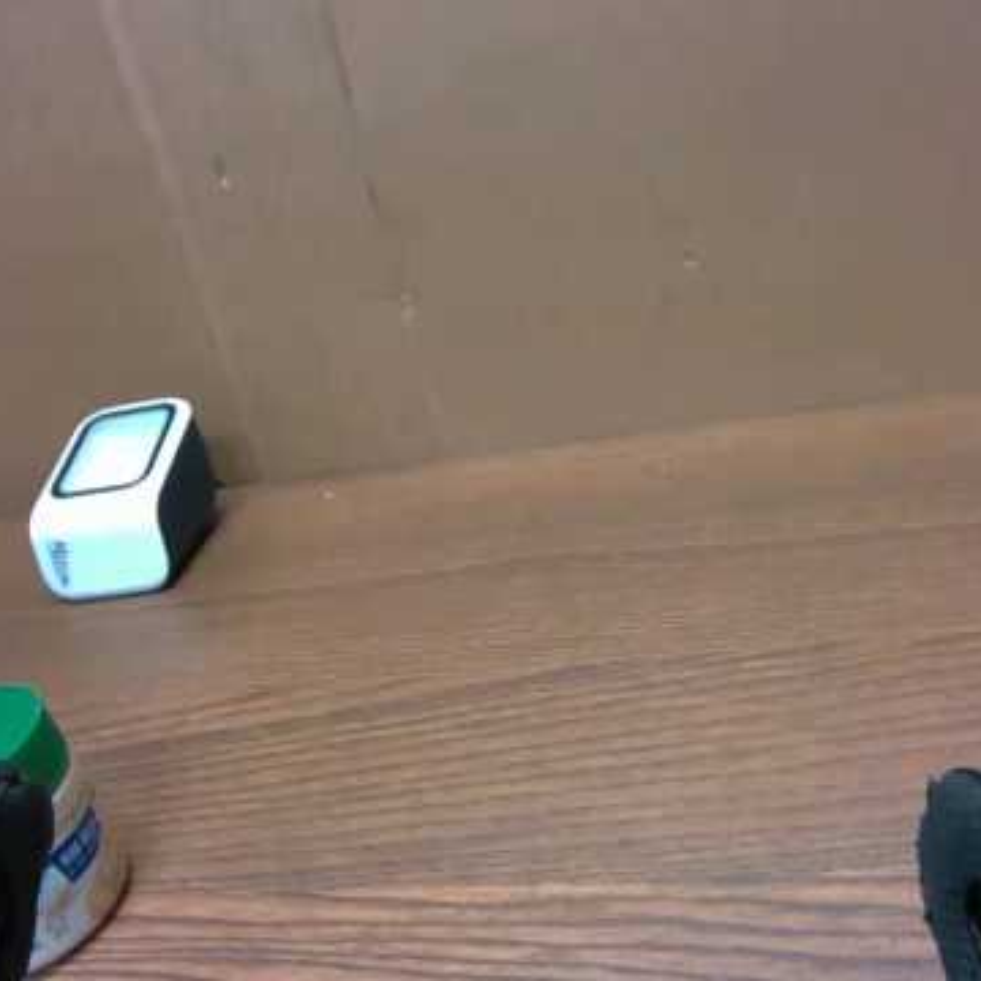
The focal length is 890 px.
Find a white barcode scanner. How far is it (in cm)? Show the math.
Pixel: (123, 513)
Edges: (30, 513), (213, 487)
Size in pixels = √((213 − 30)² + (513 − 487)²) = 185 px
True size ≈ 11.5 cm
Depth = focal length × true size ÷ size in pixels = 890 × 11.5 ÷ 185 = 55.3 cm
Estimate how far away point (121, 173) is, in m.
0.598
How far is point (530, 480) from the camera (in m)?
0.590
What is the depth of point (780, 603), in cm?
41.6
